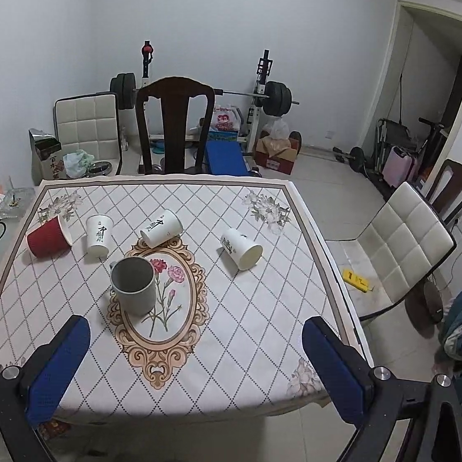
I'm curious how wide the white cup at (x=244, y=251) is.
[1] 3.9 centimeters
[2] 6.1 centimeters
2

What's the end-to-end length of the white cup at (x=244, y=251)?
[1] 10.3 centimeters
[2] 6.7 centimeters
1

Tell me the distance from the viewpoint to the floral medallion at (x=156, y=342).
[1] 47.5 centimeters
[2] 24.9 centimeters
1

What's the depth of the red cup at (x=50, y=238) in this frame?
[1] 27.0 centimeters
[2] 55.2 centimeters
2

